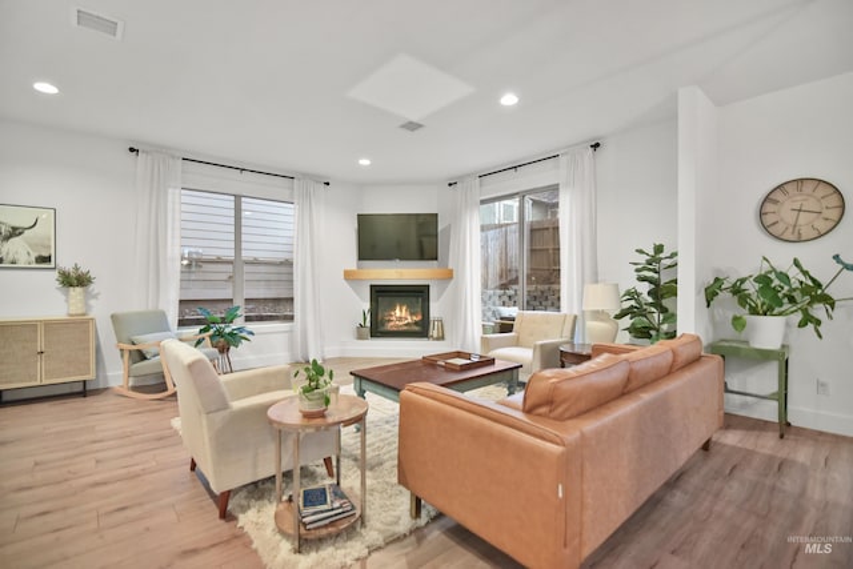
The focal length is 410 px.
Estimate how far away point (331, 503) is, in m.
1.935
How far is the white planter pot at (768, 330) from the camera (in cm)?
310.5
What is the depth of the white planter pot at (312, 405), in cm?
186.9
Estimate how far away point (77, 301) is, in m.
4.176
